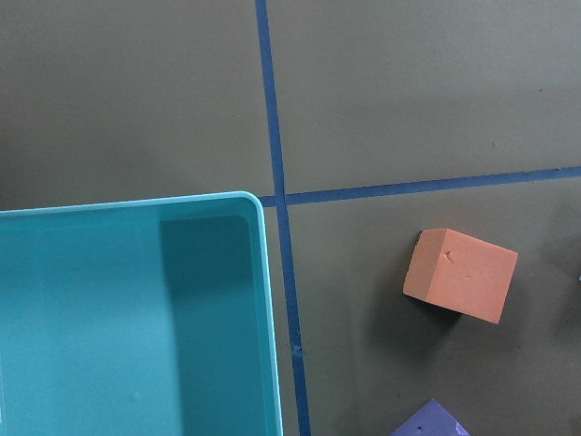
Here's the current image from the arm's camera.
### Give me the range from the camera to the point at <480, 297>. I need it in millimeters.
about 348mm

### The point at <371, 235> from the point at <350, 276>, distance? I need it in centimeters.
about 4.2cm

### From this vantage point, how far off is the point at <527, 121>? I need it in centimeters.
about 41.7cm

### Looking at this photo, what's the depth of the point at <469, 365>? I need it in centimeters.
about 40.4cm

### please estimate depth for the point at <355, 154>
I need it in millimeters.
about 402mm

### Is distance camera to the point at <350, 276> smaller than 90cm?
yes

